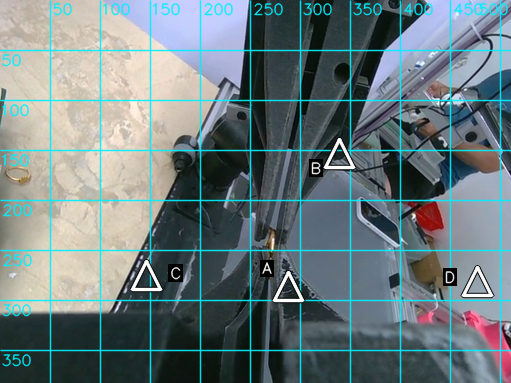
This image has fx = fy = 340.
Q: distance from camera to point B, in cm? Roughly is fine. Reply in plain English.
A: About 20 cm from the camera.
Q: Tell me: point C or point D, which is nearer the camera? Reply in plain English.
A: Point C is closer.
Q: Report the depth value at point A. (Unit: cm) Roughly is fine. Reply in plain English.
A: Somewhere near 9 cm.
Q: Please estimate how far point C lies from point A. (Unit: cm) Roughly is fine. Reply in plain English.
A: It comes to 37 cm.
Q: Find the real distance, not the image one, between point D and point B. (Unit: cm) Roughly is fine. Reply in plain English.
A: The distance is about 269 cm.
